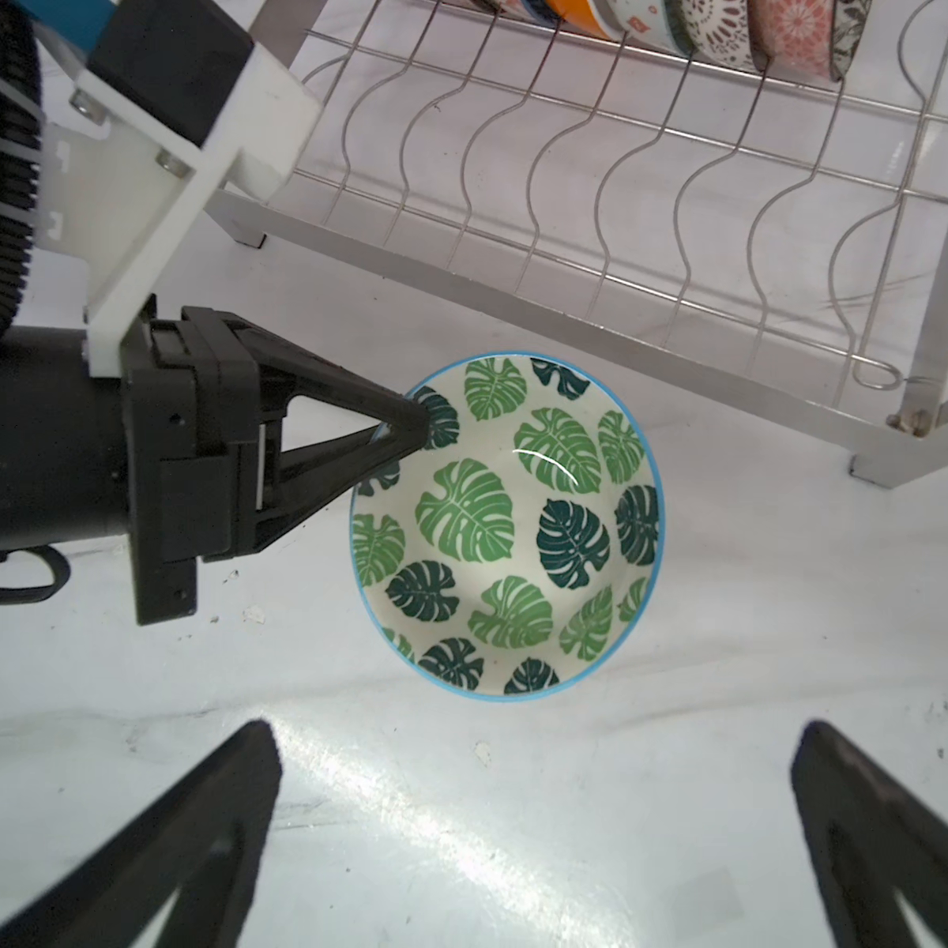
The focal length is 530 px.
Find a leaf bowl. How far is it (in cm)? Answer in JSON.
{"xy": [505, 531], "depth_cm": 24.2}
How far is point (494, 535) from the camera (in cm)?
24.2
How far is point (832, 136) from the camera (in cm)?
29.4
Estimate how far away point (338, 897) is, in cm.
24.7
